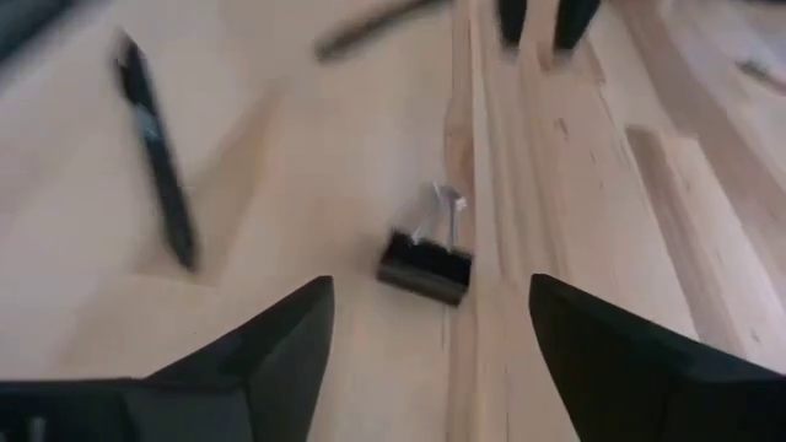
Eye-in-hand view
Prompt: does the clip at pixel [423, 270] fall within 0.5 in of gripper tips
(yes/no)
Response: no

